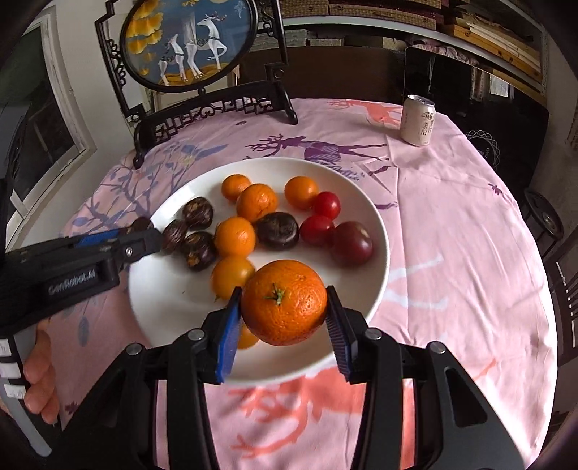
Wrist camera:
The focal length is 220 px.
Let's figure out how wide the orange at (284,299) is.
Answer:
40 mm
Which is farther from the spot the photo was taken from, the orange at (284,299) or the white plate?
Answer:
The white plate
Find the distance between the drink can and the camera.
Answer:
296 mm
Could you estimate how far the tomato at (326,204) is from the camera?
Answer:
216 mm
